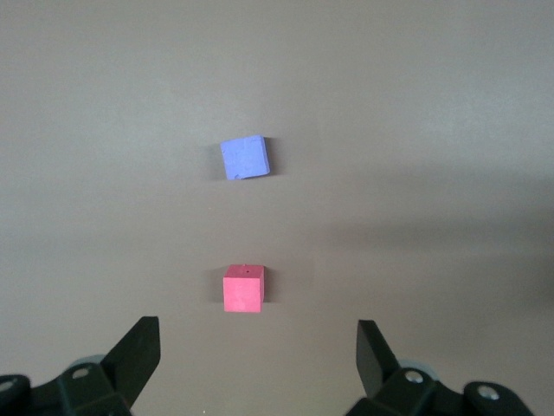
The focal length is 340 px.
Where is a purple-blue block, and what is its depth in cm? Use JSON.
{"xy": [245, 155], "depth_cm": 50.2}
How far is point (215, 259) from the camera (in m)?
0.596
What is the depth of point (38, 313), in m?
0.632
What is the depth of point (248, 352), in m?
0.626
